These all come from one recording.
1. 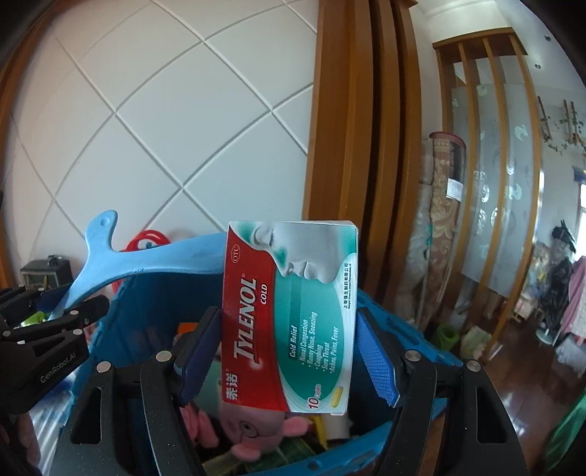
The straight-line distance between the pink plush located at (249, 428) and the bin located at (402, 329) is 22.5 cm.
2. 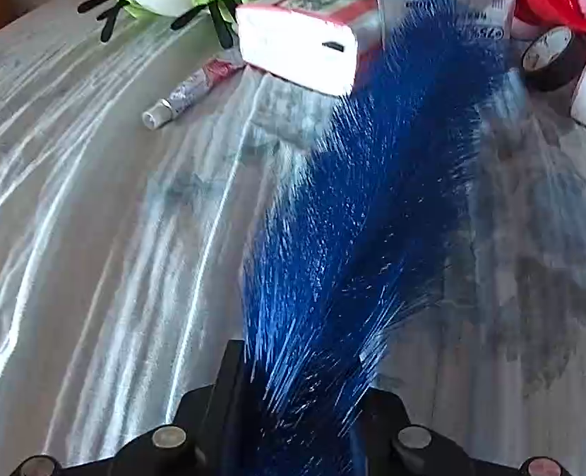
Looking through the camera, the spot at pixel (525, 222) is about 18.0 cm away.
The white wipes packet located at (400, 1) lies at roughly 21.4 cm from the camera.
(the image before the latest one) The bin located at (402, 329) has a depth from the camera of 26.1 cm.
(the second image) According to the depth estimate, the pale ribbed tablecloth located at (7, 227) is 19.0 cm from the camera.
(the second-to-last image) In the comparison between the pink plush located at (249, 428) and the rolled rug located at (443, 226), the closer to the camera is the pink plush.
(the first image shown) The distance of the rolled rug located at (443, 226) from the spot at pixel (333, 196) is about 60.0 cm.
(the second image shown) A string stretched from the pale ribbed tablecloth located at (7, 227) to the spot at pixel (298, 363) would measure 17.6 cm.
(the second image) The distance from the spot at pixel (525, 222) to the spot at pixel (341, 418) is 13.3 cm.
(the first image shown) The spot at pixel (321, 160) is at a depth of 69.7 cm.
